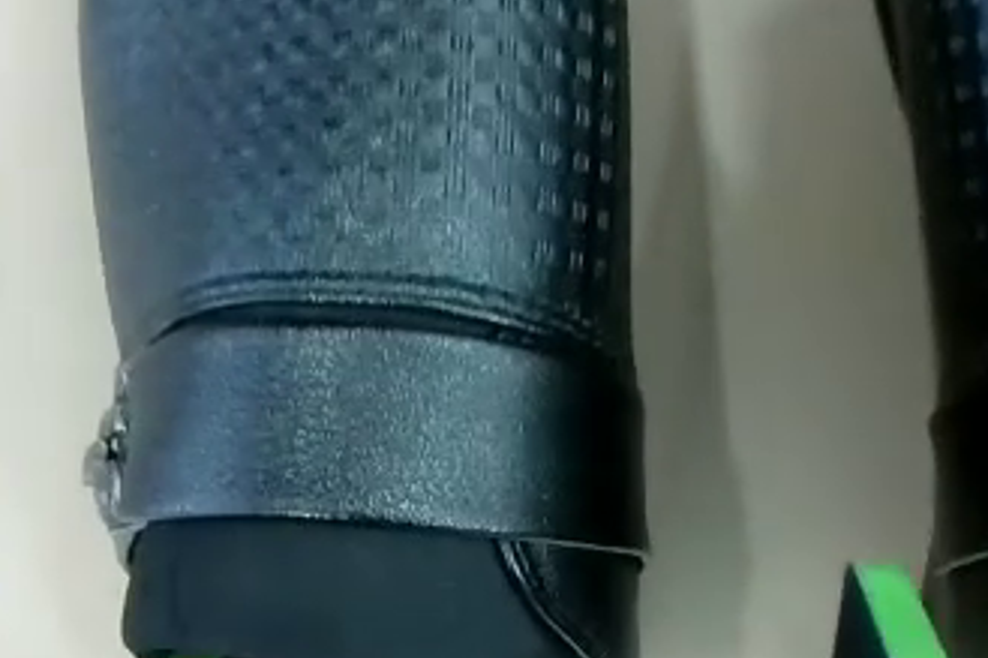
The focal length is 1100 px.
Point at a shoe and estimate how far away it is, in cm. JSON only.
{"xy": [373, 473], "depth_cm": 11.7}
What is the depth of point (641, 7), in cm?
18.0
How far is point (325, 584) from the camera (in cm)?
11.4
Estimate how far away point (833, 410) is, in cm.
20.7
